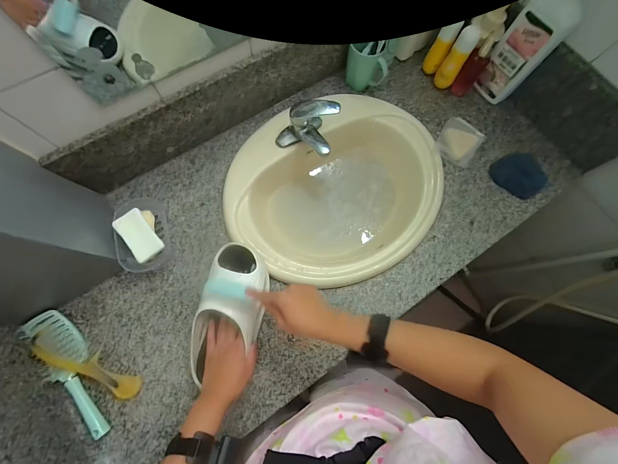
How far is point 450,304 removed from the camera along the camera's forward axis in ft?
4.115

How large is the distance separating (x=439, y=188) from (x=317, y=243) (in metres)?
0.310

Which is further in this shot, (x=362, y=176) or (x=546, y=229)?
(x=546, y=229)

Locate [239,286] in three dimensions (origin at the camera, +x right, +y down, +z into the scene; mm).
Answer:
(-125, 98, 497)

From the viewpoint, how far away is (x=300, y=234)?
662mm

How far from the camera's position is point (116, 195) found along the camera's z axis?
2.034 feet

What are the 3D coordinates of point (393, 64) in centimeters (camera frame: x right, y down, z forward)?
(22.9, -45.3, 74.3)

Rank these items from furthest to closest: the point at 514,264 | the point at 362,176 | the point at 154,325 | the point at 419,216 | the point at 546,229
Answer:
the point at 514,264 → the point at 546,229 → the point at 362,176 → the point at 419,216 → the point at 154,325

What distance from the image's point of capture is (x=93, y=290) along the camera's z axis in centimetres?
56.6

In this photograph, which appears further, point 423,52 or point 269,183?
point 423,52

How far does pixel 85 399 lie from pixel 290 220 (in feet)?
1.695

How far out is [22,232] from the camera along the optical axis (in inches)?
17.59

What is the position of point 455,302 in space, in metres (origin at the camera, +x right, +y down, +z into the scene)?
(0.673, 0.324, 1.263)

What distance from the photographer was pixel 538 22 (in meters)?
0.544

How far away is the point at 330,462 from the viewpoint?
32.3 centimetres

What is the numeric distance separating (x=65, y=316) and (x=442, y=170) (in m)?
0.858

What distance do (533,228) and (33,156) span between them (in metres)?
1.255

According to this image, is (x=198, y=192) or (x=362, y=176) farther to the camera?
(x=362, y=176)

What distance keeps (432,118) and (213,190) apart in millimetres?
574

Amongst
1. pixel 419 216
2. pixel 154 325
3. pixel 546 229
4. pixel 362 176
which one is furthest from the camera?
pixel 546 229

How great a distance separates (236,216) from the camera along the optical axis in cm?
61.5

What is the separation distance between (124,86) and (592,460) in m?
0.696

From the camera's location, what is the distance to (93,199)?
57.2 centimetres
